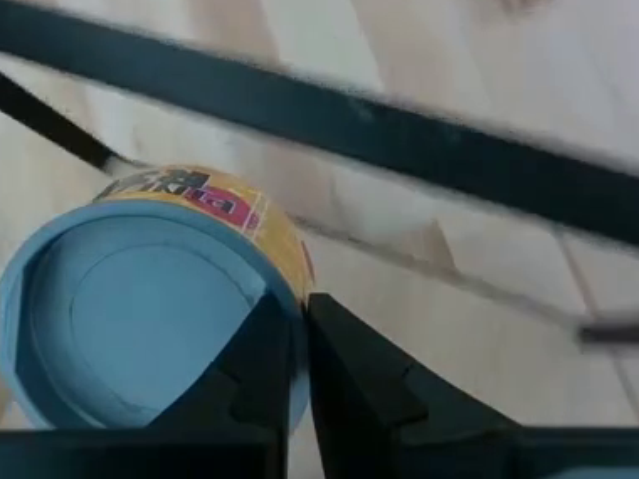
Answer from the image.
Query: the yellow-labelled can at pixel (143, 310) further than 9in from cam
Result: no
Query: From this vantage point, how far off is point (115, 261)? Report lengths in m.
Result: Its depth is about 0.108m.
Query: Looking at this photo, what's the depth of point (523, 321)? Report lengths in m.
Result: Estimated at 0.241m.
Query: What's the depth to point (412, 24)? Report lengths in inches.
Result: I'd estimate 11.0in.
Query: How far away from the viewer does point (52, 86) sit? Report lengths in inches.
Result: Maybe 11.8in.
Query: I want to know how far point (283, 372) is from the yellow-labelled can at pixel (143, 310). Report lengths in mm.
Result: 49mm
